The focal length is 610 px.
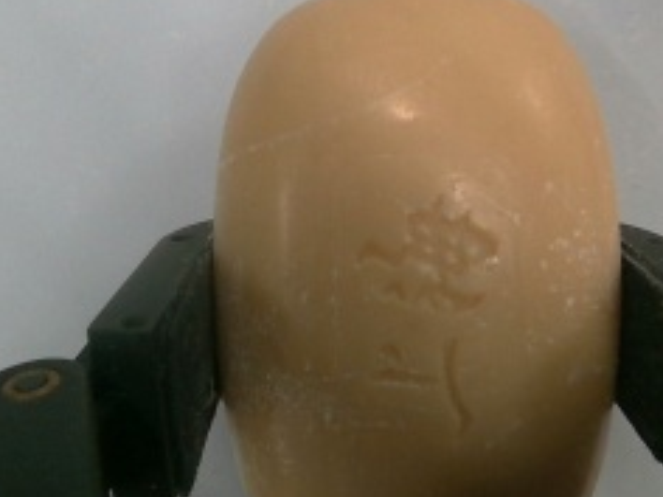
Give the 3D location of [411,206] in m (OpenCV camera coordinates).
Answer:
(0.010, -0.005, 0.073)

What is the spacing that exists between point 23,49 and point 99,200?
30 millimetres

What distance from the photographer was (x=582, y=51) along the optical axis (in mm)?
104

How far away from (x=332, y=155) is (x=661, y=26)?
0.228 ft

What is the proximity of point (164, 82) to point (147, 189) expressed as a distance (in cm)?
1.9

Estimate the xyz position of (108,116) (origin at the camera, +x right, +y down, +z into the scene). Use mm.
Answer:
(-40, -24, 112)

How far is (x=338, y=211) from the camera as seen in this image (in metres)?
0.075

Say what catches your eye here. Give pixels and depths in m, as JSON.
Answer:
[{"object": "soap bar", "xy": [419, 276], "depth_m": 0.074}]

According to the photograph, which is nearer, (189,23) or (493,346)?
(493,346)

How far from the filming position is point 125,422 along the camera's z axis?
72 mm

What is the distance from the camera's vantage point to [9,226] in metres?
0.116

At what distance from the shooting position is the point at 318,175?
7.5 cm

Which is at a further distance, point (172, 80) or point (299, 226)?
point (172, 80)

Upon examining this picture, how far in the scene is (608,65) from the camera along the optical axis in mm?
104

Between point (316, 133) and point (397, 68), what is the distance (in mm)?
13

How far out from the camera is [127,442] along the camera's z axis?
0.073 m

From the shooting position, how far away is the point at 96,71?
11.1cm
